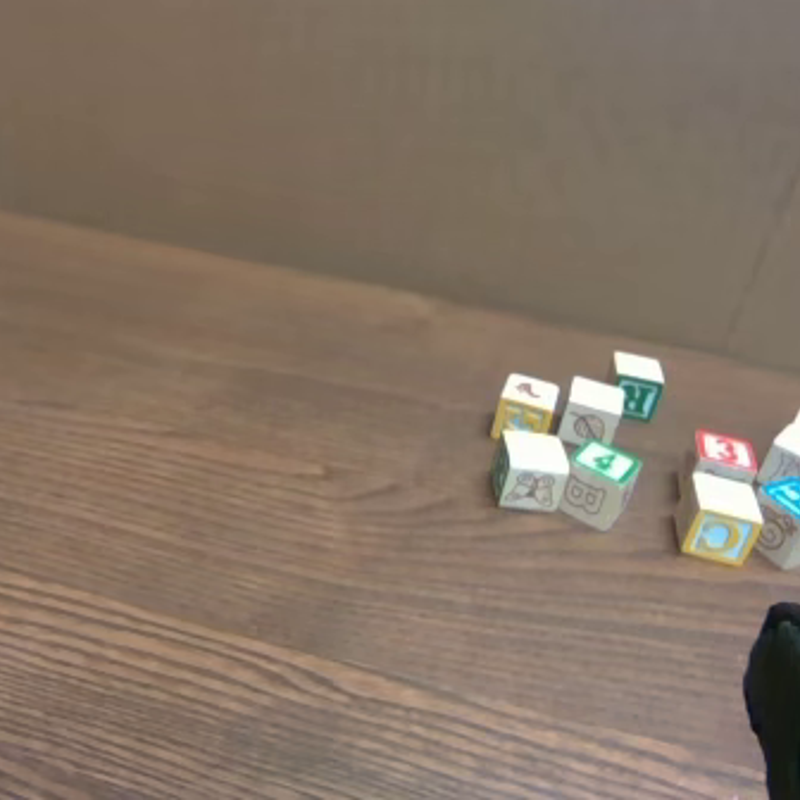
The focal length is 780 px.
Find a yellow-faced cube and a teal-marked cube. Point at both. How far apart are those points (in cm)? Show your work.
Yellow-faced cube: pixel (717, 517), depth ≈ 37.2 cm
Teal-marked cube: pixel (636, 370), depth ≈ 48.8 cm
Gap in the image plane ≈ 7.2 cm
Depth gap = 48.8 - 37.2 = 11.6 cm
Distance = √(gap in the image plane² + depth gap²) = √(7.2² + 11.6²) = 13.7 cm
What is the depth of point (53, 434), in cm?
40.8
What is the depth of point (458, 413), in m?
0.475
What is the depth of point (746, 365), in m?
0.593
